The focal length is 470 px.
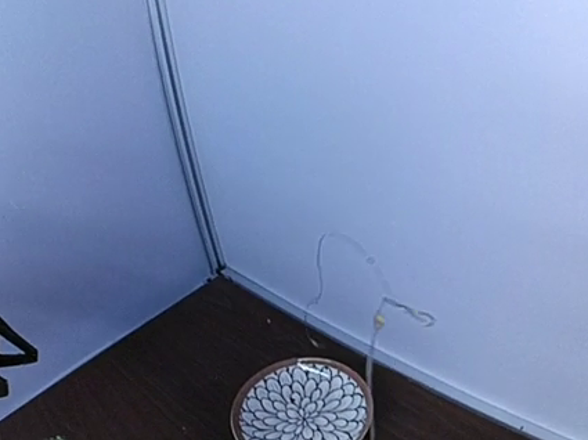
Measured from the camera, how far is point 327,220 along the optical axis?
72.1cm

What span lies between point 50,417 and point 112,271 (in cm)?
31.2

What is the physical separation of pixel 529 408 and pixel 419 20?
540 millimetres

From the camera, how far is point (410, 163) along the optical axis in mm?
554

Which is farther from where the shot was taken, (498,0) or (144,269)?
(144,269)

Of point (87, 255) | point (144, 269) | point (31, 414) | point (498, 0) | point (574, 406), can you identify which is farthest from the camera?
point (144, 269)

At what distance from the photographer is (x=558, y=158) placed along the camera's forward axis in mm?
409

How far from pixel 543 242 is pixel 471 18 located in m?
0.253

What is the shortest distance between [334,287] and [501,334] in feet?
1.003

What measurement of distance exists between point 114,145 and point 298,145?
37.0cm

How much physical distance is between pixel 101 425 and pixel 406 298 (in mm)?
541

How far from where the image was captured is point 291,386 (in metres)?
0.705

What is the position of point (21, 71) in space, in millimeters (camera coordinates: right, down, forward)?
(-456, -239, 664)

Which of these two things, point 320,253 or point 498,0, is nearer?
point 498,0

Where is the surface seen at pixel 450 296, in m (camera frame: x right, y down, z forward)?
(0.208, 0.104, 0.600)

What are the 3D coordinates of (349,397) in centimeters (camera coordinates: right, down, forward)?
(7.7, 26.4, 66.1)

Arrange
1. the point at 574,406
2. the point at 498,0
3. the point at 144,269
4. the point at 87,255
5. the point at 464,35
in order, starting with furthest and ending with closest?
the point at 144,269 > the point at 87,255 > the point at 574,406 > the point at 464,35 > the point at 498,0

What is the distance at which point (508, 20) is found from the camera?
386 mm

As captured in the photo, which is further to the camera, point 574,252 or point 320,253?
point 320,253

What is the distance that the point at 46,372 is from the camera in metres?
0.822

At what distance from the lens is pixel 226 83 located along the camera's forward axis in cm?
75.9

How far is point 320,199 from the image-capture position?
71.2 cm

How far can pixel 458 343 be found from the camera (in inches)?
24.65
